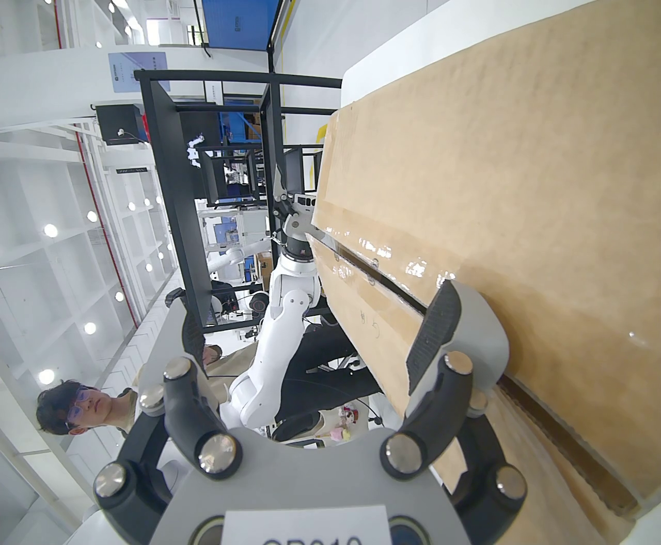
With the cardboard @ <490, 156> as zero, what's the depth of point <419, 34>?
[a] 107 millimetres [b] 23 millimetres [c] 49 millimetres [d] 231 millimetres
d
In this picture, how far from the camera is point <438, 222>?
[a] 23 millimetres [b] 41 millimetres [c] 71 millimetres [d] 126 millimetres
d
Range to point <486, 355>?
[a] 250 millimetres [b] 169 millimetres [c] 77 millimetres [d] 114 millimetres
c
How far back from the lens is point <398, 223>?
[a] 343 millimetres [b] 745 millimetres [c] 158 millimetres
c
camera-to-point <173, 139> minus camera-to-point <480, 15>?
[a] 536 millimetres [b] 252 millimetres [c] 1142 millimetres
a
